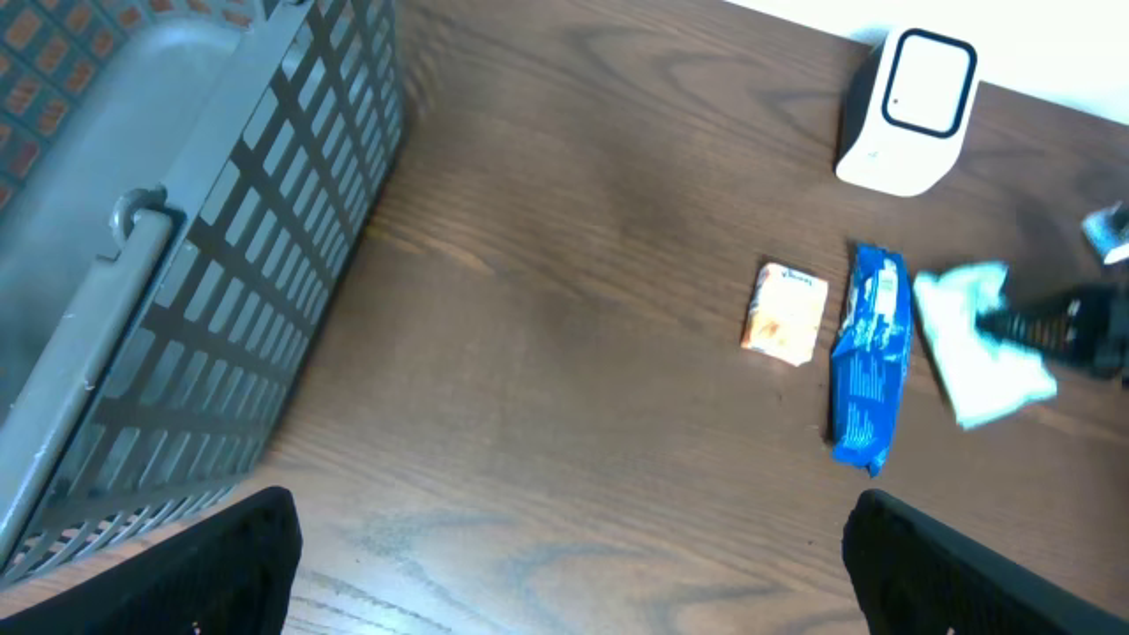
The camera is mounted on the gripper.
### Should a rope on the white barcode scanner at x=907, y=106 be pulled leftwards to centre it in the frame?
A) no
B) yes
B

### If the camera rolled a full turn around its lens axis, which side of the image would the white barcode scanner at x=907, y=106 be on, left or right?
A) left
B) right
B

